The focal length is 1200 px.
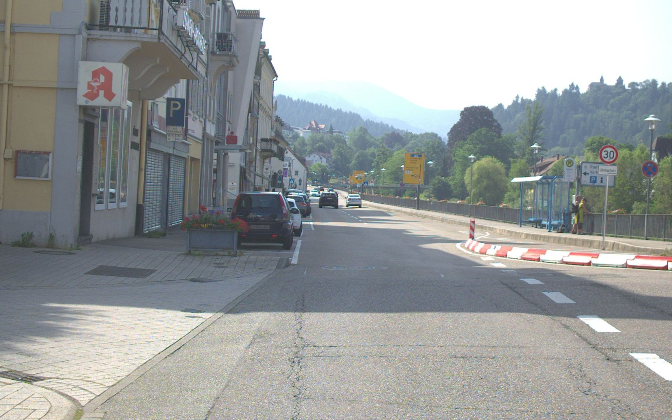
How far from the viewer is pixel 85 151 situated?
72.8 ft

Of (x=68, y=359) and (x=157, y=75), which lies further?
(x=157, y=75)

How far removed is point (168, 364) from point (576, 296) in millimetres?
7510

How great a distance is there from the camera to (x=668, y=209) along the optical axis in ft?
120

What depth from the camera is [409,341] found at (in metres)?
11.4

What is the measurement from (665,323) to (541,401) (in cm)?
515

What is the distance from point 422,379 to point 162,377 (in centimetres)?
204

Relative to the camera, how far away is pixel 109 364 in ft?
32.8

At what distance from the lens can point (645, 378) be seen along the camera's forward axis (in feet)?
31.1

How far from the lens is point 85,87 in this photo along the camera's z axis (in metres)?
22.2

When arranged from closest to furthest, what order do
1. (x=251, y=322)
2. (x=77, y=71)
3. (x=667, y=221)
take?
(x=251, y=322) → (x=77, y=71) → (x=667, y=221)

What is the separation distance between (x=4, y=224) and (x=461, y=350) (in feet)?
44.7

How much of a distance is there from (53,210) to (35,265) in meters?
3.66

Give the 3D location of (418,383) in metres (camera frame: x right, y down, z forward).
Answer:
(0.64, 1.34, 9.09)

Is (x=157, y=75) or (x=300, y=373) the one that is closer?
(x=300, y=373)

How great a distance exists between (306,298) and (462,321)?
3.12m

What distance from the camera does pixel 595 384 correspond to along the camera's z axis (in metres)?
9.13

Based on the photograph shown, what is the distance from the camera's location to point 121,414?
786cm

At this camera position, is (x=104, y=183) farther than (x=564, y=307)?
Yes

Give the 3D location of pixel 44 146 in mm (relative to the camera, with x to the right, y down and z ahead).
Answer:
(-5361, -1086, 22264)

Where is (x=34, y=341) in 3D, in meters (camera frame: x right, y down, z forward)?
(-2.77, 1.24, 11.10)

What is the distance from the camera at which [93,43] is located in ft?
72.9

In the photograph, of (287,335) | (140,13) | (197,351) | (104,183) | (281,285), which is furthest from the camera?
(140,13)
